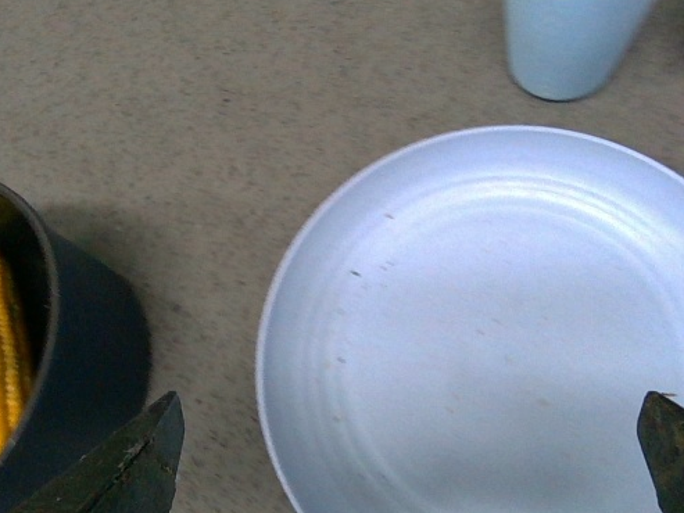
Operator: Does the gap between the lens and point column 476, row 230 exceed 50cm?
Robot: No.
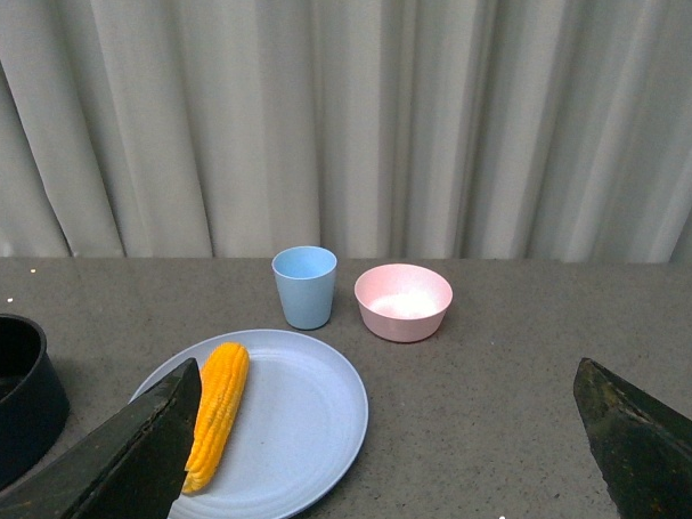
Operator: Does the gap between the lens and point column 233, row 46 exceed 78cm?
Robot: No.
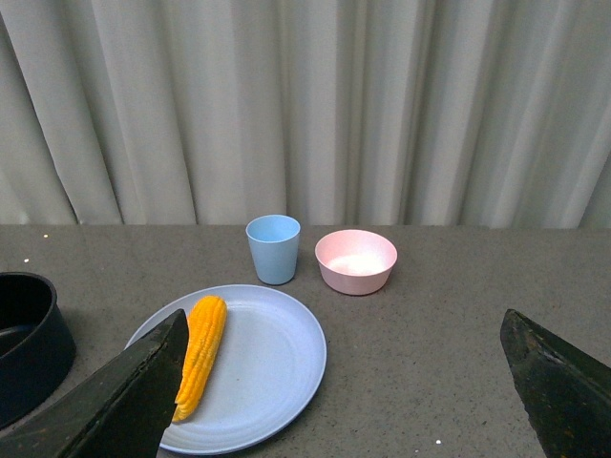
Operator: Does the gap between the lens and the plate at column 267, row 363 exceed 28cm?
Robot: Yes.
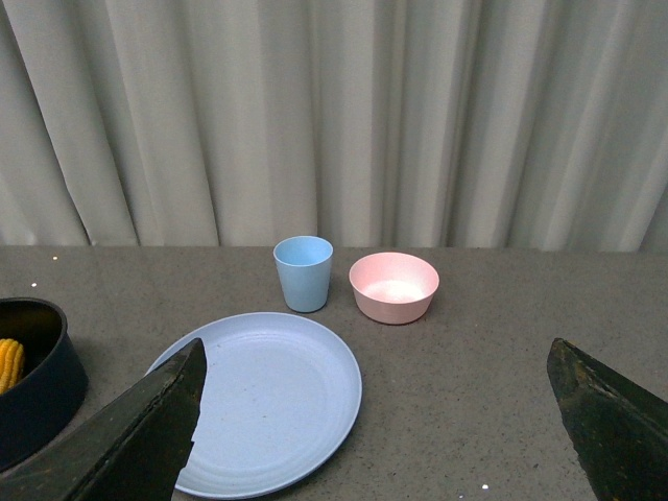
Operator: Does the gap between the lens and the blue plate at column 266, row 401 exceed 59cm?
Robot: No.
